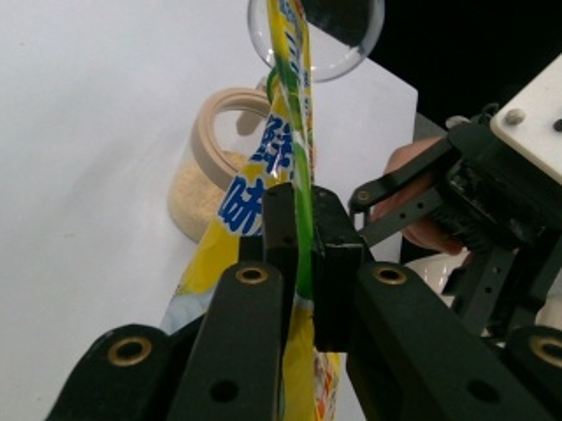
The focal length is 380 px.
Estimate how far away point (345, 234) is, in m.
0.08
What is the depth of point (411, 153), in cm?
22.2
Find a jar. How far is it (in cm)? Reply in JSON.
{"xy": [234, 113], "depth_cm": 26.6}
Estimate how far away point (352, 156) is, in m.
0.41
